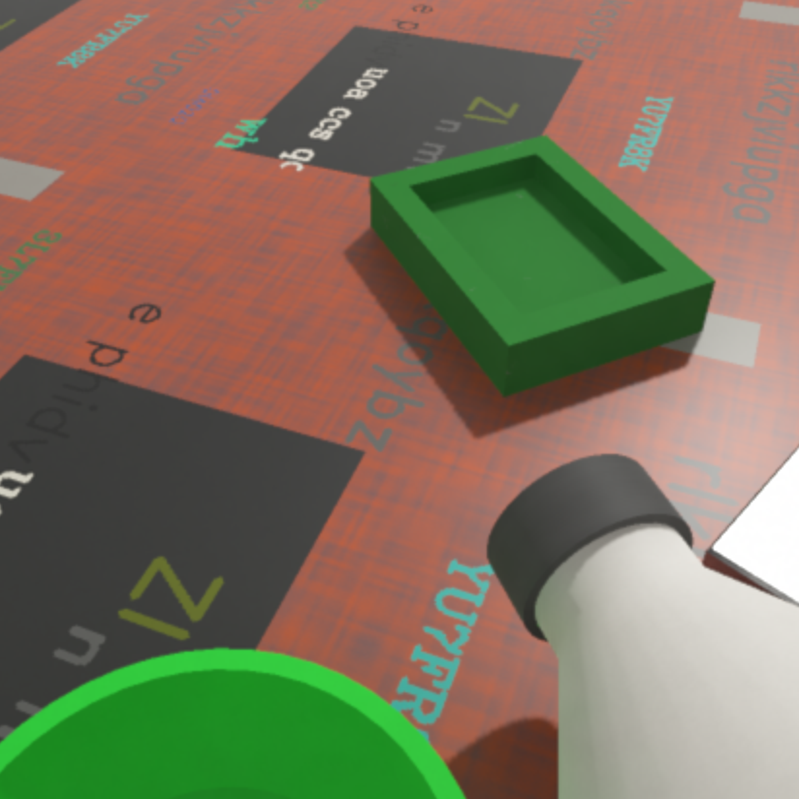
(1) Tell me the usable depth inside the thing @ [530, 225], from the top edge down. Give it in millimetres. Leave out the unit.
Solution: 8
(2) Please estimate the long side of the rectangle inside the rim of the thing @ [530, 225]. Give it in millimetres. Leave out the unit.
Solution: 63
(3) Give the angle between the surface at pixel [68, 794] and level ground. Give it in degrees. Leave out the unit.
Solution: 60
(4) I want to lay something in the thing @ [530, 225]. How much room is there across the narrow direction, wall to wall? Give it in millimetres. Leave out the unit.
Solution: 41
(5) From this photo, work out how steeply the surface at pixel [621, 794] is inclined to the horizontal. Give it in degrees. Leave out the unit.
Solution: 58
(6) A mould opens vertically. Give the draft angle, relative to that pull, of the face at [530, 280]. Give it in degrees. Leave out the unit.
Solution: 90
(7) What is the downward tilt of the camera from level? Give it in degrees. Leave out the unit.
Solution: 44
